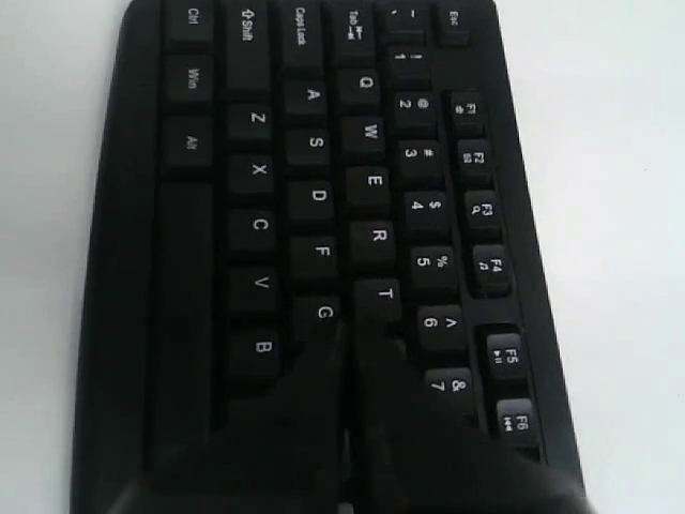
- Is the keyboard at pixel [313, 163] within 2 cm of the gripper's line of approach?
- nope
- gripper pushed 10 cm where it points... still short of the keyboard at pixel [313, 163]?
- nope
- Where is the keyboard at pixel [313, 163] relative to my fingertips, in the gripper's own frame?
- 1.0 cm left; 3.5 cm up; 7.0 cm forward
